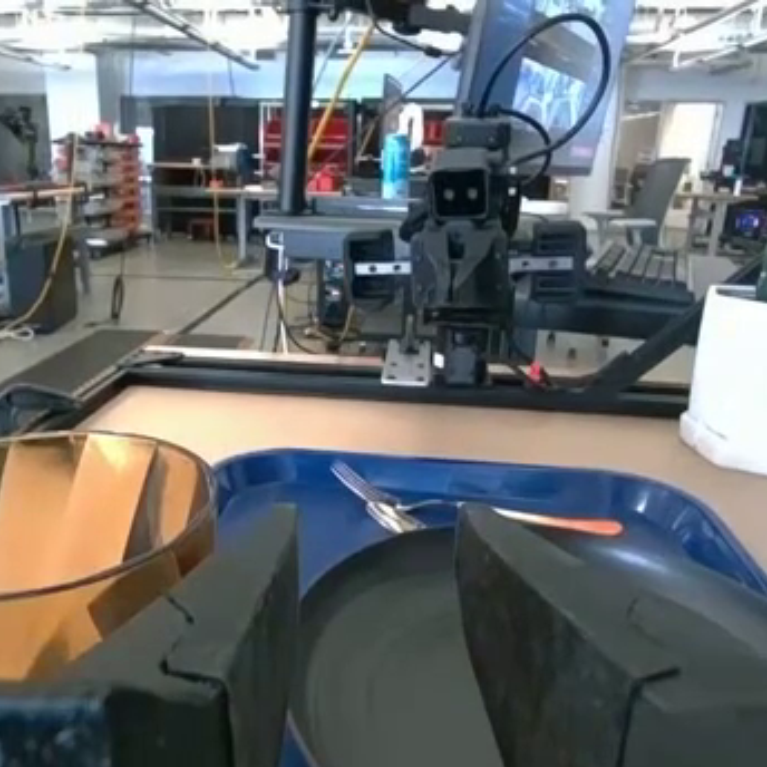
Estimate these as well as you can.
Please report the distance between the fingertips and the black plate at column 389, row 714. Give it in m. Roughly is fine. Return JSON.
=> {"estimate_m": 0.22}
